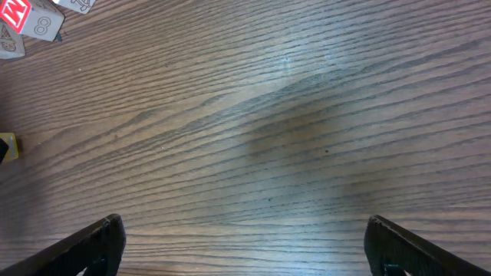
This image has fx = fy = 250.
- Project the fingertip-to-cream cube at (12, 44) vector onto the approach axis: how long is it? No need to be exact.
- 20 centimetres
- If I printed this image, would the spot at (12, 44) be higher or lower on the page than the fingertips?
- higher
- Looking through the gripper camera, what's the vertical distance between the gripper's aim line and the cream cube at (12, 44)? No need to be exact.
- up 5 centimetres
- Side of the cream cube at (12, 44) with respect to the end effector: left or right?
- left
